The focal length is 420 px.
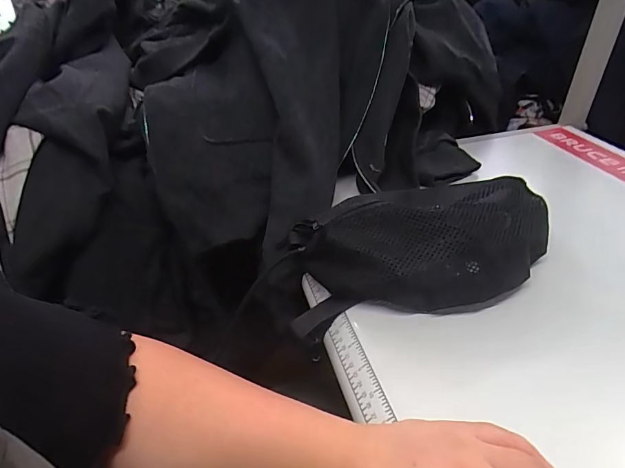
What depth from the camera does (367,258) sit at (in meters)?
0.383

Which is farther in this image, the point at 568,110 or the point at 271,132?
the point at 568,110

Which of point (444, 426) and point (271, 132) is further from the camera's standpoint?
point (271, 132)

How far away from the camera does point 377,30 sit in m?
0.545

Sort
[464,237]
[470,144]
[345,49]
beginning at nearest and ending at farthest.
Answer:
1. [464,237]
2. [345,49]
3. [470,144]

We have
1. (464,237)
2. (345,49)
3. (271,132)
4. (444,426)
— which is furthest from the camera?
(345,49)

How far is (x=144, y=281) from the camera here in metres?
0.571

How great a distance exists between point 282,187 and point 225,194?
7.2cm

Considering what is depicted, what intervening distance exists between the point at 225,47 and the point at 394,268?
38.7cm

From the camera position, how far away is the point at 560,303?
16.21 inches

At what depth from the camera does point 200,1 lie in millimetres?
584

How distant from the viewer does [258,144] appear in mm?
506

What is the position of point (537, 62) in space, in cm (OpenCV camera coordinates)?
(46.8, -35.6, 86.6)

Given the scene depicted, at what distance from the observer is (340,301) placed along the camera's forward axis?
0.404 meters

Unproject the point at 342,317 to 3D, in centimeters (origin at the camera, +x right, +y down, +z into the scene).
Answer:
(2.8, 8.0, 40.0)

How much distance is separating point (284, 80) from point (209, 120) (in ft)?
0.344

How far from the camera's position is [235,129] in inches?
19.75

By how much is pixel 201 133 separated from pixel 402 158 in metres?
0.276

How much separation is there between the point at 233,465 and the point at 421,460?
0.121 meters

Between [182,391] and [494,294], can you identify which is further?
[494,294]

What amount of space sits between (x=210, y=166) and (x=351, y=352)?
0.286 m

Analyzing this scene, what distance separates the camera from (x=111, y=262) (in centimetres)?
55.6

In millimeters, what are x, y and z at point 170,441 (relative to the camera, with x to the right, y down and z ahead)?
(-96, 140, 282)
